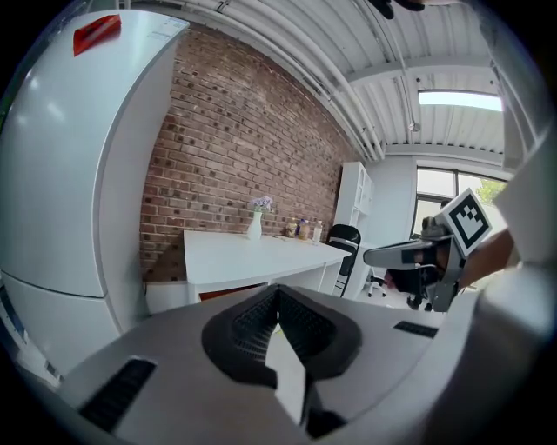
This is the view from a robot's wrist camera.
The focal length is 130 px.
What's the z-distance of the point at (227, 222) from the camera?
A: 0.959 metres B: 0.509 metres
A
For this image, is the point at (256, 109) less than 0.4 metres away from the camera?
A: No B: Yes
A
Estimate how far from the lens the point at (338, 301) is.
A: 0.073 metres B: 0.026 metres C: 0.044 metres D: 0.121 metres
A
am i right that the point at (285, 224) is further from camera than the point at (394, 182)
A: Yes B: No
B
